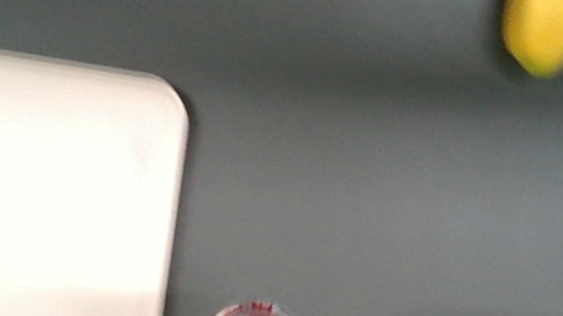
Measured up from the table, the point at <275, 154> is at 0.000 m.
